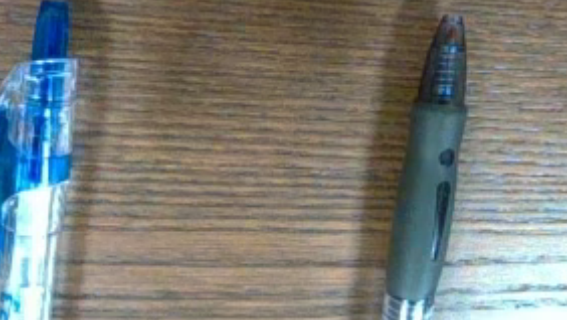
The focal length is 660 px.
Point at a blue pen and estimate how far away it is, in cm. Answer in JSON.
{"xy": [31, 125], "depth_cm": 11.7}
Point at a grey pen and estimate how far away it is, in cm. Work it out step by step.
Position in the image: (427, 182)
Opposite edges: (392, 225), (448, 233)
Apparent size = √((448 − 392)² + (233 − 225)²) = 57 px
Actual size ≈ 1.1 cm
Depth = focal length × actual size ÷ apparent size = 660 × 1.1 ÷ 57 = 12.7 cm
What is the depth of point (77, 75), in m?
0.125
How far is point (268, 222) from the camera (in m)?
0.134
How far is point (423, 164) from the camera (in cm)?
12.6
